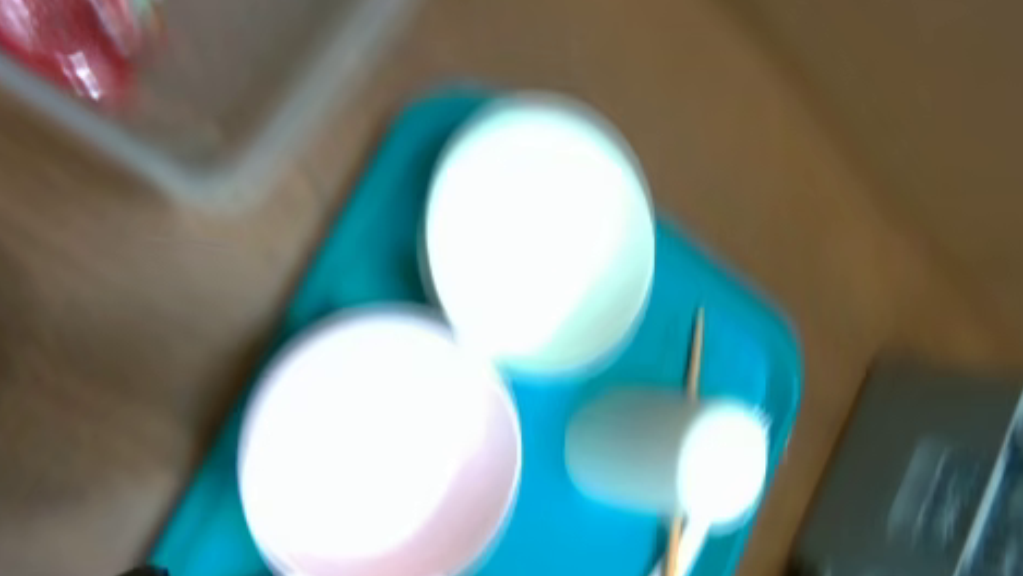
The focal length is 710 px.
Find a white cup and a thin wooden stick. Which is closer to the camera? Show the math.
White cup: at (664, 452), depth ≈ 32.7 cm
Thin wooden stick: at (699, 332), depth ≈ 42.5 cm
Depths: 32.7 < 42.5
Closer: white cup
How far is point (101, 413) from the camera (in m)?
0.284
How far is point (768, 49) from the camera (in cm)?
45.0
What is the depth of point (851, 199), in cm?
49.7
